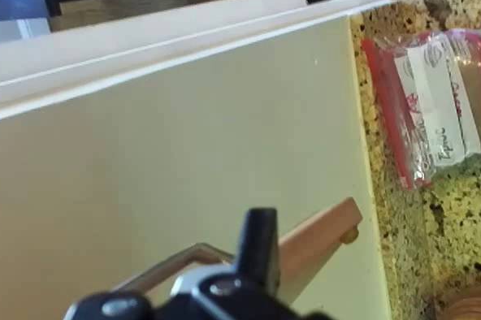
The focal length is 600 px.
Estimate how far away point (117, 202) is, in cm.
49.8
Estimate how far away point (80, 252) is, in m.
0.474
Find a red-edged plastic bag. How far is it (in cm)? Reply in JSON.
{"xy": [436, 73], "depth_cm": 73.4}
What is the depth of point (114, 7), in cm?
205.7
